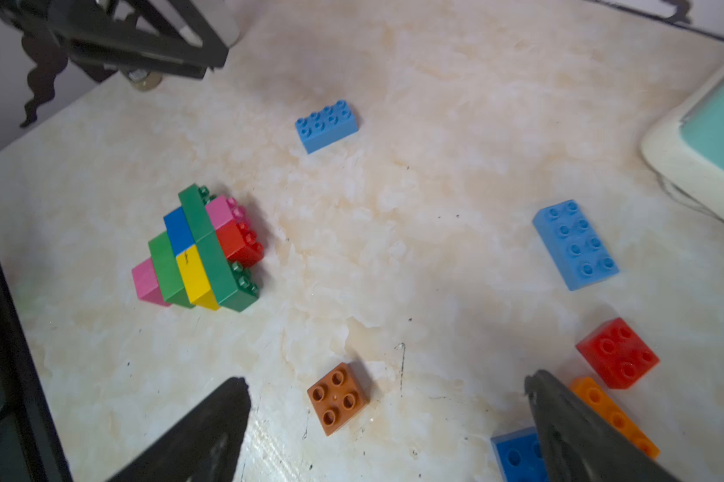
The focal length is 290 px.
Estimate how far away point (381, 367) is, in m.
0.231
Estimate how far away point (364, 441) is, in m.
0.211
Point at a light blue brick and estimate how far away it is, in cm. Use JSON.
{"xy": [575, 243], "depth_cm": 23.1}
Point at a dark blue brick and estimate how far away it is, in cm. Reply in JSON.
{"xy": [518, 461], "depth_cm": 18.0}
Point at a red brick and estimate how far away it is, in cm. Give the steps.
Position in the image: (618, 351)
Edge pixels: (596, 372), (639, 337)
Span in the image = √((639 − 596)² + (372 − 337)²) = 55 px
True span ≈ 3.6 cm
Depth = focal length × true span ÷ span in the image = 290 × 3.6 ÷ 55 = 19.0 cm
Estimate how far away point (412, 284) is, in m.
0.256
